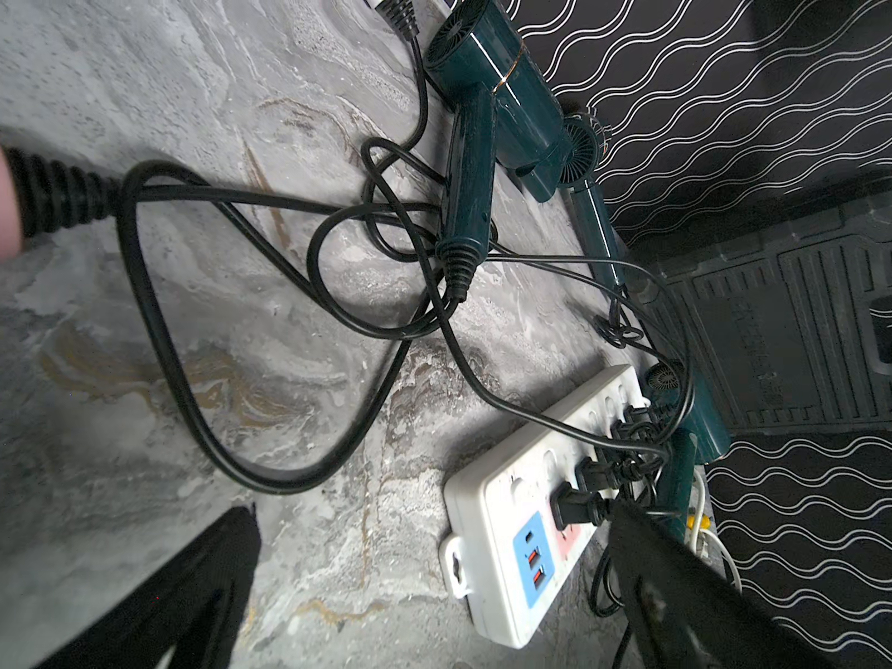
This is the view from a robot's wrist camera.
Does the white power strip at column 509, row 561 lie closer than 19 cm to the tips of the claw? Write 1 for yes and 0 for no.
1
